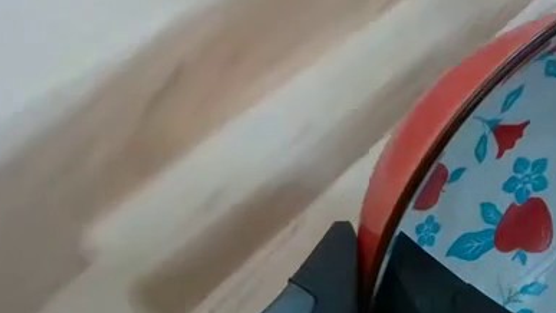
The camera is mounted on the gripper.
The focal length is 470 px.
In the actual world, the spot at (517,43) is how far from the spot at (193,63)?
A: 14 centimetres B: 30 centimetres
A
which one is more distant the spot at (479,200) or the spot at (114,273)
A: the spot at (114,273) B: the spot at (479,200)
A
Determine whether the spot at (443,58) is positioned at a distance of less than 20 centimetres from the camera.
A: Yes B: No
B
